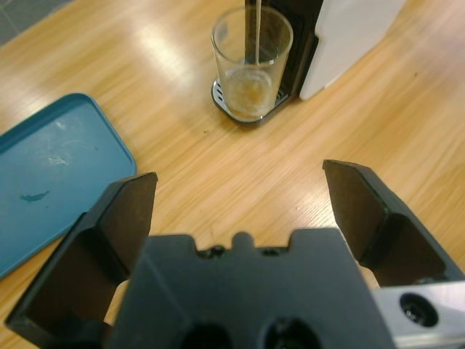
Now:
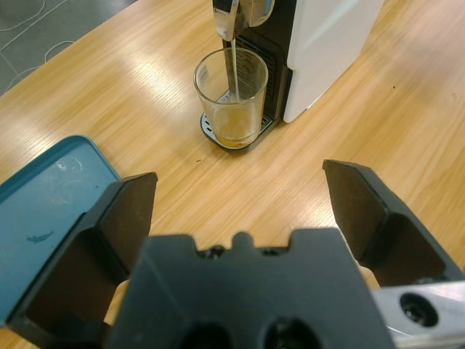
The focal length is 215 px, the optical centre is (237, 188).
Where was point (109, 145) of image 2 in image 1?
[112, 107]
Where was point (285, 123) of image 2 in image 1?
[301, 101]
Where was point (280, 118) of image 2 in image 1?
[296, 94]
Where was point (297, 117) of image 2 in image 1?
[313, 95]
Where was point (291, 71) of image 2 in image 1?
[317, 40]
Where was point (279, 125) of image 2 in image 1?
[294, 101]
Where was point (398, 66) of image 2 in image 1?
[422, 54]
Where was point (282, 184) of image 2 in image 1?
[292, 163]
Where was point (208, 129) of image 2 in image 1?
[220, 98]
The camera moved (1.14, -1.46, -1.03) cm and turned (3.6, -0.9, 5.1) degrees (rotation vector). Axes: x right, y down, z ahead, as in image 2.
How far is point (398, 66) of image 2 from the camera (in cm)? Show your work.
In image 1: (422, 54)
Lens distortion: too large to triangulate
Depth by eye ≈ 34.0 cm
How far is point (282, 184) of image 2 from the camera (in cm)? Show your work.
In image 1: (292, 163)
Lens distortion: small
With the camera's turn undone = (292, 163) rotated by (-3.6, 0.9, -5.1) degrees = (293, 172)
Disparity in y = 172 - 184 = -12 px
Pixels from centre = 172 - 188 = -16 px
Depth = (focal length * move down - pixels from centre * move ahead) / disparity = (215 * (-1.46) - (-16) * (-1.03)) / (-12) = (-313.9 - 16.48) / (-12) = -330.38 / (-12) = 27.5 cm
